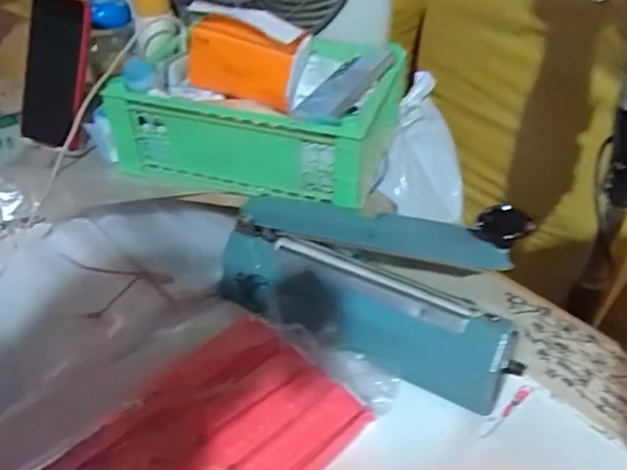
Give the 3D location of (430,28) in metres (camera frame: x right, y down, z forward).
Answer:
(0.207, -0.368, 1.038)

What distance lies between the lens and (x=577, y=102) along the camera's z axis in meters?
0.82

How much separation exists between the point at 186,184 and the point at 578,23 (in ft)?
1.78

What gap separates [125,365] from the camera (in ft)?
1.82

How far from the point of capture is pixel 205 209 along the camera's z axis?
2.548 ft

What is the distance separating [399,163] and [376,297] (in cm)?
31.9

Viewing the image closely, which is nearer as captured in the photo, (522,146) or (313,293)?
(313,293)

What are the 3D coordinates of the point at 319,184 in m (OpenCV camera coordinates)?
(0.006, -0.054, 0.621)

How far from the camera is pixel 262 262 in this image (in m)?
0.62

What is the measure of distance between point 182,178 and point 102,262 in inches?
5.51

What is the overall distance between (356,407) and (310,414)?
4.2 centimetres

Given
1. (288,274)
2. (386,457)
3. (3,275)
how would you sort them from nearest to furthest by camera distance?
1. (386,457)
2. (288,274)
3. (3,275)

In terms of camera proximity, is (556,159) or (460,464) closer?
(460,464)

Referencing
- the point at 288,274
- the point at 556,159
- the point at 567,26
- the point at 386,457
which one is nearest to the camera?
the point at 386,457

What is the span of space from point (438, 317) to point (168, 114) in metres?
0.36

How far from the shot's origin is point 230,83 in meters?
0.71

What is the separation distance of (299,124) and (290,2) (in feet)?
0.86

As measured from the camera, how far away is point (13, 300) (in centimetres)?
67.0

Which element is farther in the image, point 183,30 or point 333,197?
point 183,30

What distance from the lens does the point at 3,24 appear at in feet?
6.71

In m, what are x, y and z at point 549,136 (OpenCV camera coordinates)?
(0.352, -0.147, 0.874)

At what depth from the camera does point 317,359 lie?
54.8 cm

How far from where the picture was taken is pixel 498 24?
1003mm
